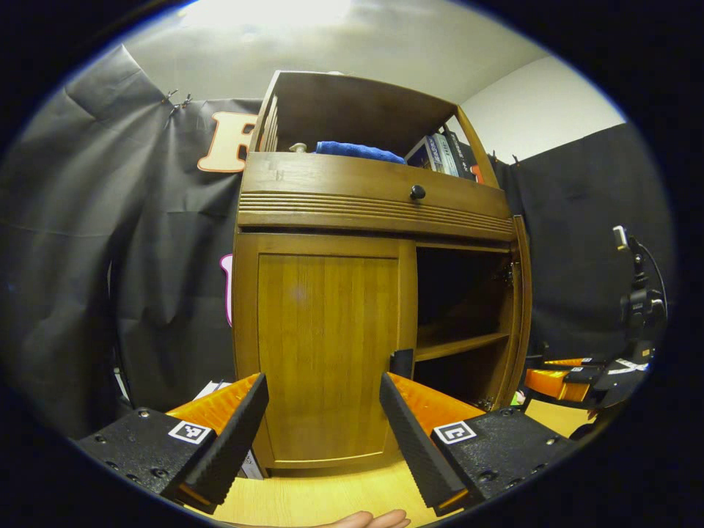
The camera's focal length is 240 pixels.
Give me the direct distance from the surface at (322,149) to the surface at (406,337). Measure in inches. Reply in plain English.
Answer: The 3D distance between the surface at (322,149) and the surface at (406,337) comes to 15.8 inches.
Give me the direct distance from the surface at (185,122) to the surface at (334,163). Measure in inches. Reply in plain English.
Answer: The 3D distance between the surface at (185,122) and the surface at (334,163) comes to 33.1 inches.
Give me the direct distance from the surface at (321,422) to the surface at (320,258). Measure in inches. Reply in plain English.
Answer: The 3D distance between the surface at (321,422) and the surface at (320,258) comes to 11.7 inches.
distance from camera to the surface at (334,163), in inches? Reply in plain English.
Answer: The surface at (334,163) sits 14.1 inches from the camera.
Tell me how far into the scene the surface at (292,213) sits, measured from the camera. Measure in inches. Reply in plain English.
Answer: Measured from the camera, the surface at (292,213) is 12.5 inches away.
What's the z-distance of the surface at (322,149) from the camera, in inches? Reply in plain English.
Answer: The depth of the surface at (322,149) is 15.4 inches.
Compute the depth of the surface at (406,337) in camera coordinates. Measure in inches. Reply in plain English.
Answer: The distance between the lens and the surface at (406,337) is 13.6 inches.
